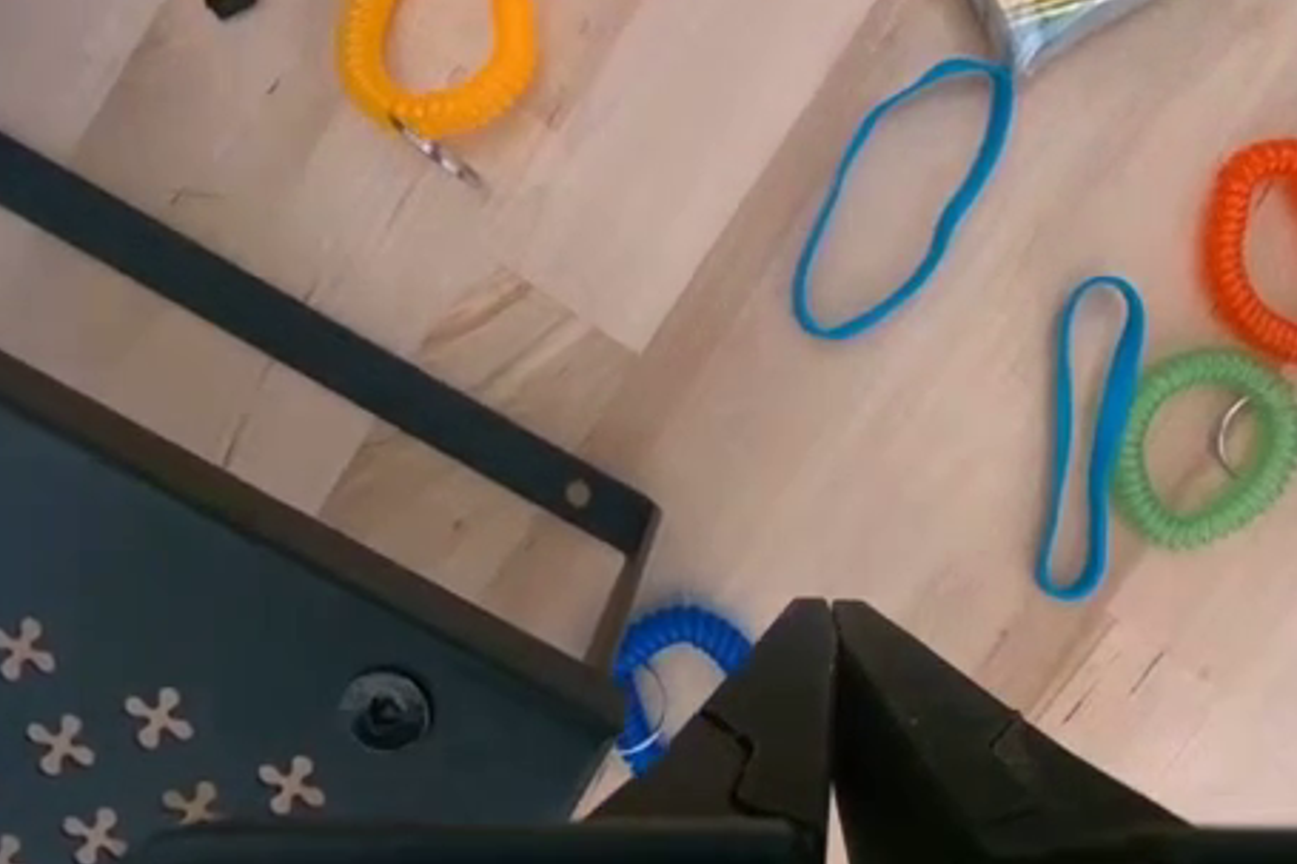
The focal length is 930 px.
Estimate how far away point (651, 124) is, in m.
0.224
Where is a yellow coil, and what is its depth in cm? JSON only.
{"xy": [448, 112], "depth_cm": 21.2}
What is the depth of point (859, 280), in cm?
23.1
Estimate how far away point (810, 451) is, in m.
0.236
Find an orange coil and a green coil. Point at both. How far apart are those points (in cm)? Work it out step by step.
Orange coil: pixel (1284, 158), depth: about 22.6 cm
Green coil: pixel (1221, 369), depth: about 23.4 cm
Difference across the image: about 5.3 cm
Depth difference = 23.4 - 22.6 = 0.8 cm
Total distance = sqrt(difference across the image^2 + depth difference^2) = sqrt(5.3^2 + 0.8^2) = 5.4 cm
